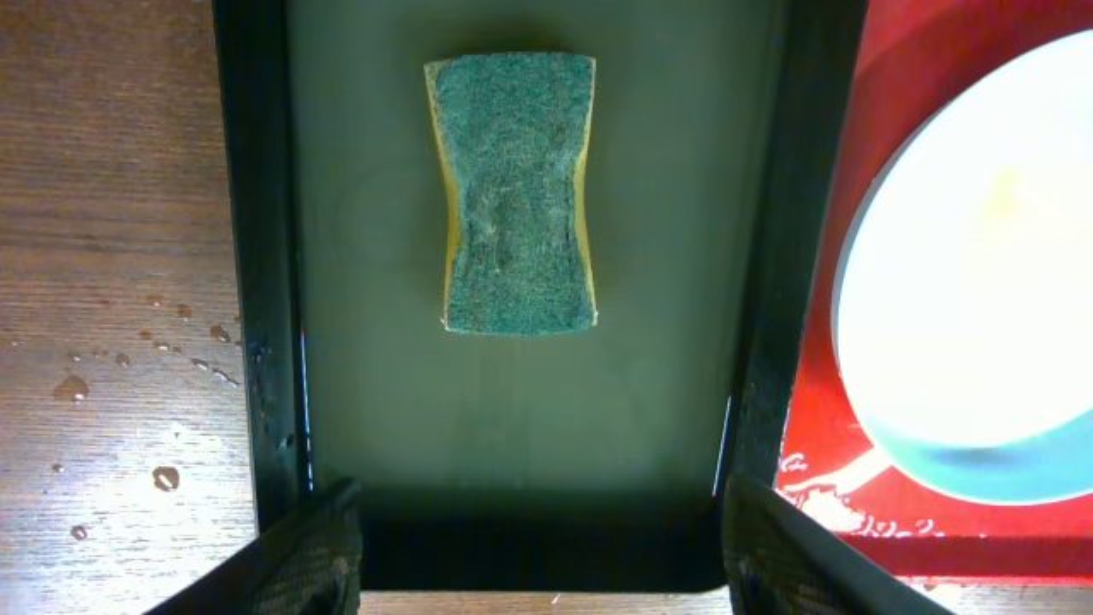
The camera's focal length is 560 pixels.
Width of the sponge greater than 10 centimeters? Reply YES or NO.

NO.

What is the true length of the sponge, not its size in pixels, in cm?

Roughly 9.1 centimeters.

